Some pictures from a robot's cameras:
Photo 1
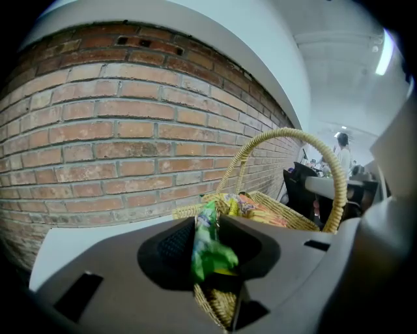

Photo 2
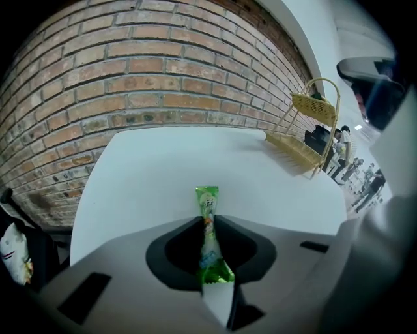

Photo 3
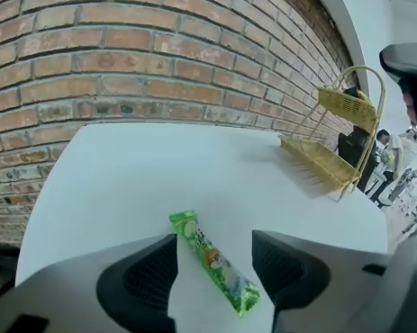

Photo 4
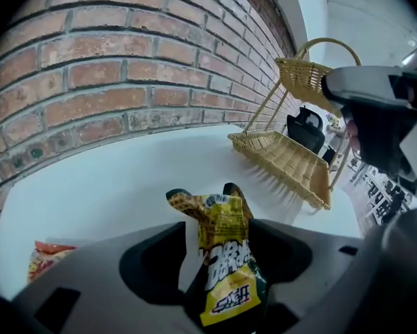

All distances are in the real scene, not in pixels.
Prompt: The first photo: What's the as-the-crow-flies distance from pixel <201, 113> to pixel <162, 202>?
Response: 14.4 inches.

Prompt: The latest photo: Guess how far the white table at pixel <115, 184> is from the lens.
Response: 5.7 inches.

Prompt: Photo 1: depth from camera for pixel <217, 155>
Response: 17.2 inches.

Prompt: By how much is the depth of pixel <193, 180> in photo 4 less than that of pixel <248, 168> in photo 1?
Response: 17.3 inches.

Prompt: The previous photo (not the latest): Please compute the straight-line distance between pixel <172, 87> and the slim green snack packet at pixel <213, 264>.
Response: 15.4 inches.

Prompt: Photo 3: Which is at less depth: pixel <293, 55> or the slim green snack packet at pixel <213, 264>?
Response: The slim green snack packet at pixel <213, 264>.

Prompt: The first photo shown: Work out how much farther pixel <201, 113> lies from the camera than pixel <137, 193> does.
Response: 1.8 inches.

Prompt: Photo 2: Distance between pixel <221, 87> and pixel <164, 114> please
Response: 9.8 inches.

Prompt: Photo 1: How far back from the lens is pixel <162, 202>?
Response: 13.7 inches.

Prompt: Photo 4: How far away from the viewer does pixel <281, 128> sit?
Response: 56.5 inches.

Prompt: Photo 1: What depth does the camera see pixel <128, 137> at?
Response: 9.0 inches.

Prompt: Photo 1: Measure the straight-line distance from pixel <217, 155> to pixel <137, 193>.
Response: 13.8 inches.

